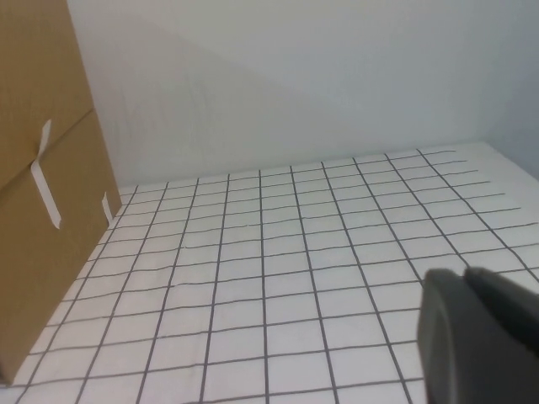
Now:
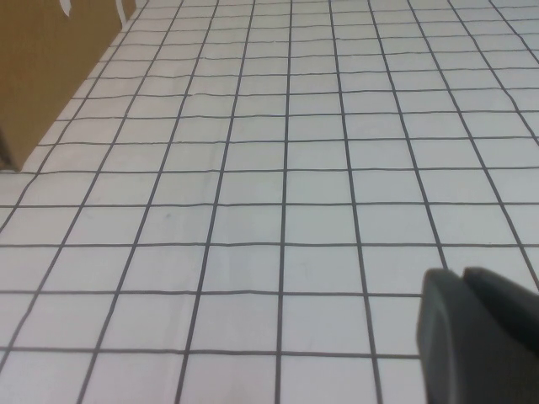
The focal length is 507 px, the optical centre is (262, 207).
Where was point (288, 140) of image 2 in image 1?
[266, 324]
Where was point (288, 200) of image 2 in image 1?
[271, 390]
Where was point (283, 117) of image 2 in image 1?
[260, 300]
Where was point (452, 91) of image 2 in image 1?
[411, 260]
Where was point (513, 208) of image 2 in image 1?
hidden
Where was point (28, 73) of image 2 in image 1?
[21, 288]
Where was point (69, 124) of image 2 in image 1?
[58, 328]
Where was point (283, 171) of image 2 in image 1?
[264, 358]
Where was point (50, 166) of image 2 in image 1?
[40, 376]
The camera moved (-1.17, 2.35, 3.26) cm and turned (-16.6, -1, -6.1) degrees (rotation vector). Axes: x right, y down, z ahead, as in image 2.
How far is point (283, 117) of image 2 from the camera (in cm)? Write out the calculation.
Match in image 1: (260, 300)
Lens distortion: small
With the camera's turn undone = (260, 300) rotated by (16.6, 1, 6.1) degrees = (267, 152)
Shift in y = 152 - 117 = 35 px
Pixels from centre = 152 - 207 = -55 px
Depth = (focal length × move down - pixels from centre × move ahead) / shift = (507 × 2.35 - (-55) × 3.26) / 35 = (1191.45 - (-179.3)) / 35 = 1370.75 / 35 = 39.2 cm
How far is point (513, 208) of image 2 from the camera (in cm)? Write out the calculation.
Match in image 1: hidden, so can't triangulate
Depth by eye ≈ 29.8 cm
